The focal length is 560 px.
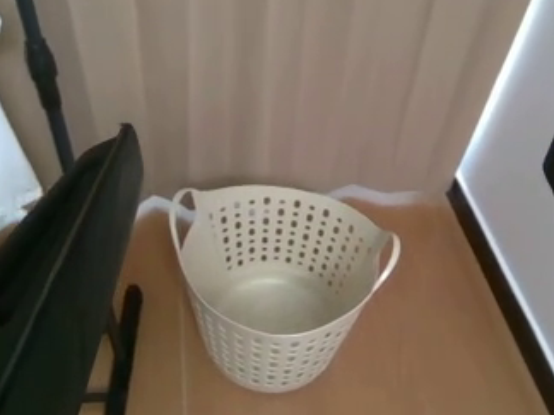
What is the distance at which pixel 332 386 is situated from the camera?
1299 mm

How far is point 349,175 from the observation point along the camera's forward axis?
1.656 meters

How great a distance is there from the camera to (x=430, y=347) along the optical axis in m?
1.393

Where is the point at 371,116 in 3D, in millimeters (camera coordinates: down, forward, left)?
(-249, 1485, -261)

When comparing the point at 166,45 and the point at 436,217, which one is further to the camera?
the point at 436,217

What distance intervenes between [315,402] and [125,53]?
895 mm

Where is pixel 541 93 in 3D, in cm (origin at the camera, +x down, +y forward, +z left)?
(-28.3, 131.0, -65.4)

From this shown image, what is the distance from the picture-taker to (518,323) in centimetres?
144.2

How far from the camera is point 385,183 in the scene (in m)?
1.704

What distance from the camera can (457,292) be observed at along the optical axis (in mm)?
1518

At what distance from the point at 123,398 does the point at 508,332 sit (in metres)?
0.973

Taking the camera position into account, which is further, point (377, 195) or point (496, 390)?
point (377, 195)

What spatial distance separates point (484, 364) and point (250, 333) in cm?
67.5

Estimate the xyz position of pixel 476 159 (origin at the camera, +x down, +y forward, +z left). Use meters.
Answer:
(-0.147, 1.642, -0.609)

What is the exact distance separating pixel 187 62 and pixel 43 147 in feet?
1.417

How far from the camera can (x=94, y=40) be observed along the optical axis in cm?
118.3

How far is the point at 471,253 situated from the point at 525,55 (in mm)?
595

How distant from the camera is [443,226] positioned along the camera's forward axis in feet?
5.542

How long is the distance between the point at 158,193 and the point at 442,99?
2.769 ft

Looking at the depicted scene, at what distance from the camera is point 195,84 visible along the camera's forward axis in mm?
1305

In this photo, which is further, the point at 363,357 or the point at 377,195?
the point at 377,195
